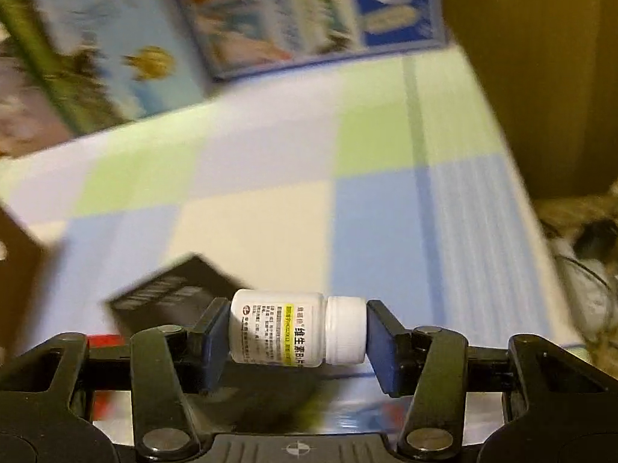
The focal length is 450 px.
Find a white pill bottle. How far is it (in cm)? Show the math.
Location: (293, 330)
Endpoints: (295, 365), (299, 293)
Size in the image = √((299 − 295)² + (365 − 293)²) = 72 px
Real size ≈ 2.2 cm
Depth = focal length × real size ÷ size in the image = 450 × 2.2 ÷ 72 = 13.8 cm
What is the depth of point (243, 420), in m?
0.211
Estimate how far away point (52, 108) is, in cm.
52.3
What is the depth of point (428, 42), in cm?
47.5
